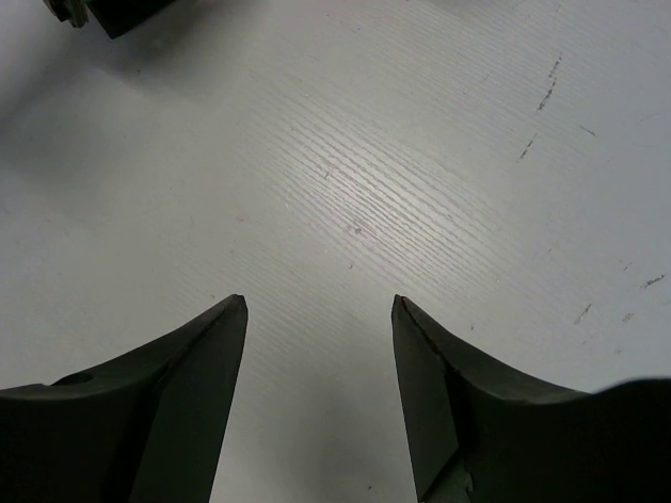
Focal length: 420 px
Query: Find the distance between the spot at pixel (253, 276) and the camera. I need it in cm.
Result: 27
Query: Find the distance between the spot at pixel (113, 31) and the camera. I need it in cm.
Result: 28
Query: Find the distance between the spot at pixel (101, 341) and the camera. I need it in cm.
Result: 27
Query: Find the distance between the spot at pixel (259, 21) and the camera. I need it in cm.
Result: 28
